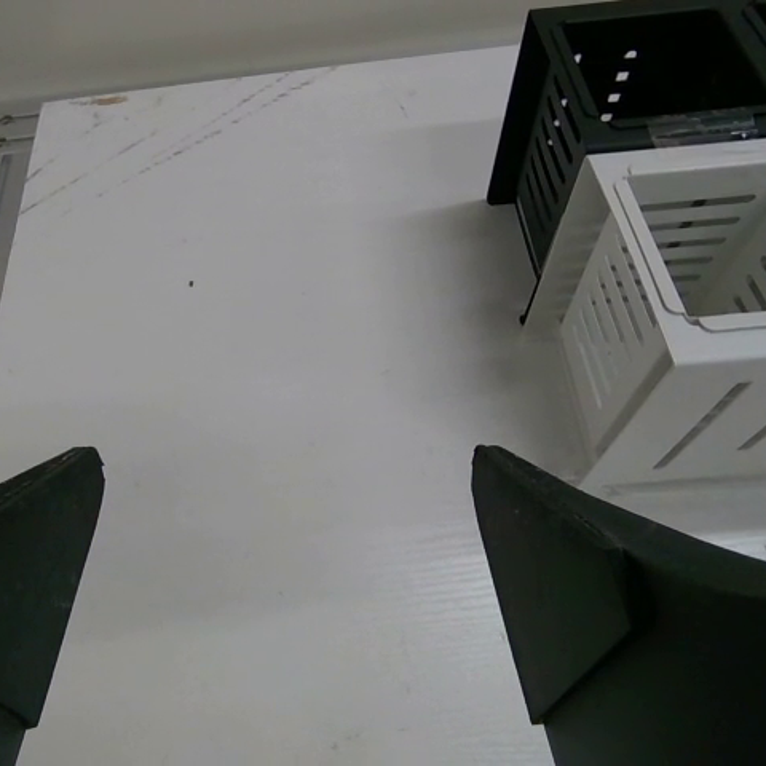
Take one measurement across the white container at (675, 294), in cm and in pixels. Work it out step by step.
True span ≈ 14.8 cm
Opposite edges: (670, 149), (670, 481)
Apparent span = 481 − 149 = 332 px
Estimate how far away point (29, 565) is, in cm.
11.4
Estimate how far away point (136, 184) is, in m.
0.46
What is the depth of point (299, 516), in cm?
32.7
